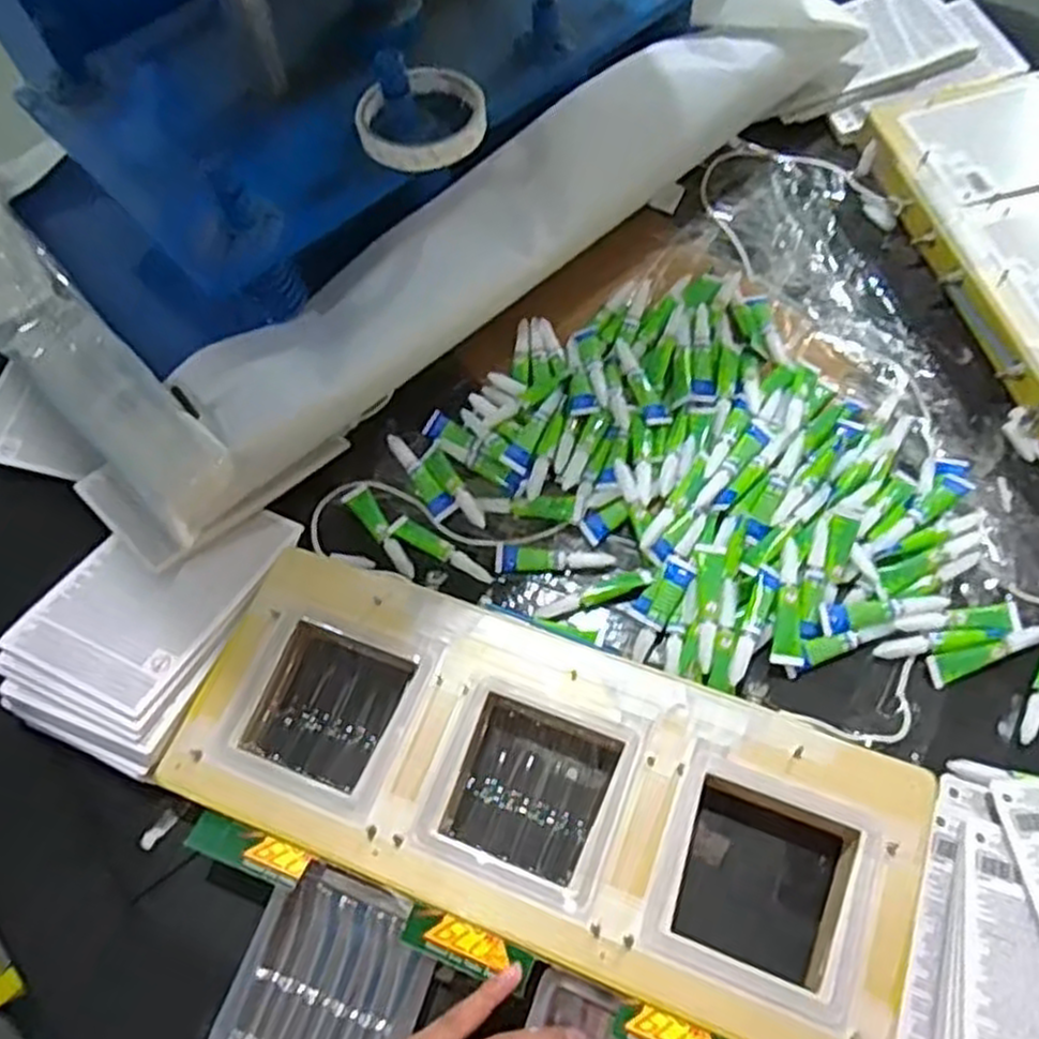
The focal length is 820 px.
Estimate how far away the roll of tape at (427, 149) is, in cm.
57.0
